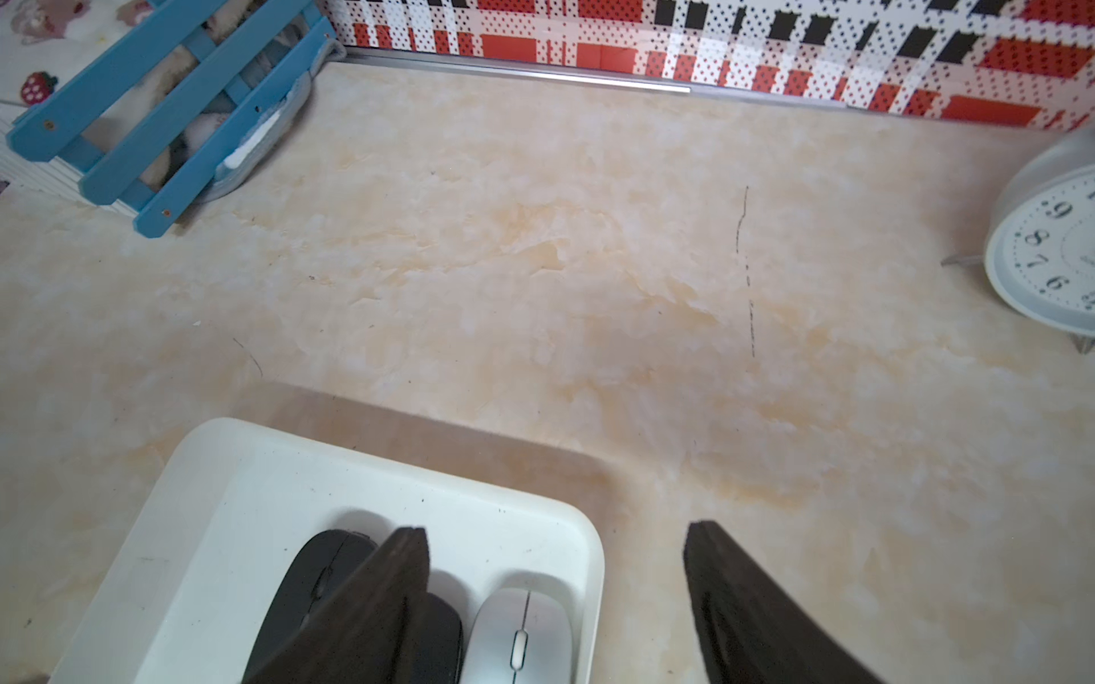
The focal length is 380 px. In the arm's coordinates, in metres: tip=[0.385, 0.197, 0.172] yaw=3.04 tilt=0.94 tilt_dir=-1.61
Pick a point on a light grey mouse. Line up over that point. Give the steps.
Light grey mouse: at (522, 642)
Spot straight below the gripper: (572, 554)
Error right in the picture ≈ -0.026 m
Error up in the picture ≈ -0.038 m
Picture right, in the arm's axes = (cos(yaw), sin(yaw)) = (cos(3.04), sin(3.04)) = (-0.995, 0.101)
Picture up, in the arm's axes = (-sin(yaw), cos(yaw)) = (-0.101, -0.995)
Move = error right × picture right + error up × picture up = -0.026 × (-0.995, 0.101) + (-0.038) × (-0.101, -0.995) = (0.030, 0.035) m
New position = tip + move = (0.385, 0.197) + (0.030, 0.035) = (0.415, 0.232) m
Length of the move = √(0.030² + 0.035²) = 0.046 m
Lined up before moving (within 0.02 m)? 0.046 ≥ 0.02, so no
